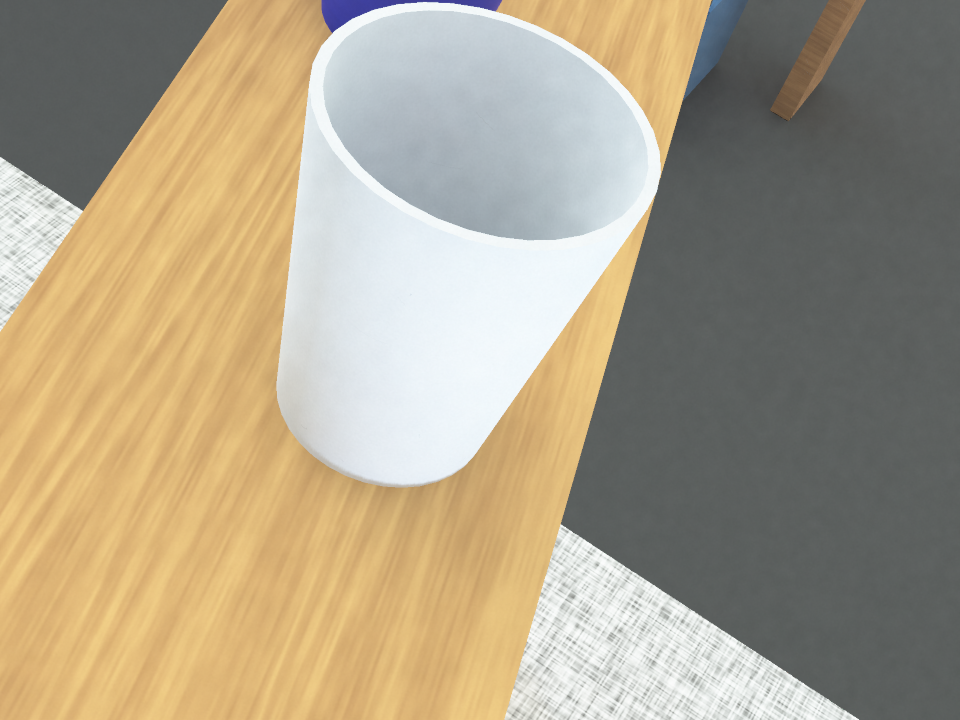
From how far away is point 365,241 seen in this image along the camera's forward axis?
0.357m

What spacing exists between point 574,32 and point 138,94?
6.423 ft

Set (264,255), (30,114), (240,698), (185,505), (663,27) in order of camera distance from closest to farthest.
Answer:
1. (240,698)
2. (185,505)
3. (264,255)
4. (663,27)
5. (30,114)

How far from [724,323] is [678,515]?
15.55 inches

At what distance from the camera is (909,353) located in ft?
8.385

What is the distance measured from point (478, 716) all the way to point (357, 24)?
16.3 centimetres

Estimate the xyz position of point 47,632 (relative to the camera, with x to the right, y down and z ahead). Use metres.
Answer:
(-0.097, 0.061, 0.370)

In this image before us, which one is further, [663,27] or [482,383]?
[663,27]

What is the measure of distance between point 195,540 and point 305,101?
0.172m

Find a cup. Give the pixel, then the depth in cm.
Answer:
(419, 287), 35.9 cm

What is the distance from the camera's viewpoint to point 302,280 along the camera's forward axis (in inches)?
15.30

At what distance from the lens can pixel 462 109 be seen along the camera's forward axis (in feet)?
1.359

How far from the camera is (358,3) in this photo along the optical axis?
52.3cm

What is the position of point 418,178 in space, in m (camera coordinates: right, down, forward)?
(-0.016, -0.047, 0.427)

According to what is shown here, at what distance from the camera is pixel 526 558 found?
42.2 cm

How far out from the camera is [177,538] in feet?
1.300

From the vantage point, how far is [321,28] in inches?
21.35

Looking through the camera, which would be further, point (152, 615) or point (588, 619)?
point (588, 619)
